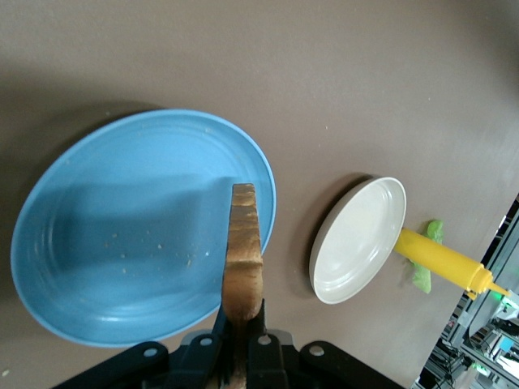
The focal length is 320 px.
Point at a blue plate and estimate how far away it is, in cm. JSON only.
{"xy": [119, 238], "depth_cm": 23.9}
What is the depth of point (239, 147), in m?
0.27
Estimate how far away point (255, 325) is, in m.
0.13
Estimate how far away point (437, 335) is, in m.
1.27
